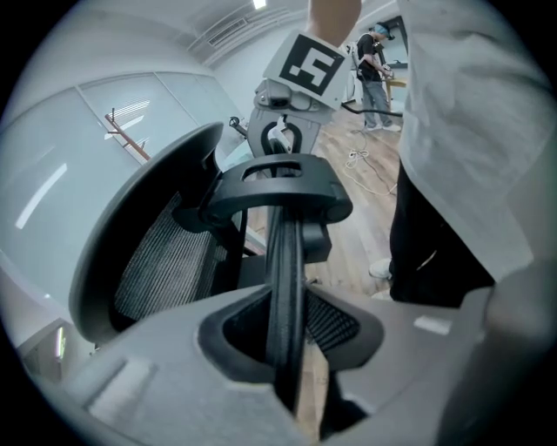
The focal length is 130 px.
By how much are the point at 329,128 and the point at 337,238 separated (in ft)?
7.818

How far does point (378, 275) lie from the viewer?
631 mm

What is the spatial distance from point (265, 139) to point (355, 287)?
34.27 inches

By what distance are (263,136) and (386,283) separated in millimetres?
917

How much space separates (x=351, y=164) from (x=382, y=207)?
707 millimetres

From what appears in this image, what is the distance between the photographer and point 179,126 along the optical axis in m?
1.086

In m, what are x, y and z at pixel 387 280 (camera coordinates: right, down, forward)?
(0.623, 0.345, 0.614)

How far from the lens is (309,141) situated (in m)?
0.170

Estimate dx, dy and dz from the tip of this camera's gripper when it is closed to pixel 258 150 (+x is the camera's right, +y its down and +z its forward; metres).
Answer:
(-0.042, -0.159, 0.066)

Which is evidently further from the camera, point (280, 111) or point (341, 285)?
point (341, 285)

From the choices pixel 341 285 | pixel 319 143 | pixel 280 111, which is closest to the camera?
pixel 280 111

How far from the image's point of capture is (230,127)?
215.0 cm

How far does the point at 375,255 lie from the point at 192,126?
2.360m

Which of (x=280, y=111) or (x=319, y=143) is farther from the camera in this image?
(x=319, y=143)

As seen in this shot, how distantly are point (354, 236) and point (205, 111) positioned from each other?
2.689m

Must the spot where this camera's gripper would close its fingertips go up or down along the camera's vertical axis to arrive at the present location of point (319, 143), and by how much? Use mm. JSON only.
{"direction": "up", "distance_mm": 1401}

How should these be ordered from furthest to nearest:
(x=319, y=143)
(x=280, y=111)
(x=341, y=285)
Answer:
(x=319, y=143), (x=341, y=285), (x=280, y=111)

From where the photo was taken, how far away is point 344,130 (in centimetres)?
187.5

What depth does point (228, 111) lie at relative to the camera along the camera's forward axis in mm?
2247

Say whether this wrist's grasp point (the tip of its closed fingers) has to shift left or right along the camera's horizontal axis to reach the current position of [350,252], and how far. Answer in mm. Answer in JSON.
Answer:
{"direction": "right", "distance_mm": 464}

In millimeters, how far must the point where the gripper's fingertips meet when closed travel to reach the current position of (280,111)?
206

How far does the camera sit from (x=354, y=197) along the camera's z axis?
42.16 inches

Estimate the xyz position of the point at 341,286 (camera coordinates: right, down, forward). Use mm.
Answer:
(376, 403, 742)

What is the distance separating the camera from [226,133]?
6.490ft

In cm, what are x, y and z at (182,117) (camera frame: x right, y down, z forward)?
(-124.3, -131.5, 112.7)

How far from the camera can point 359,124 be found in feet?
5.799
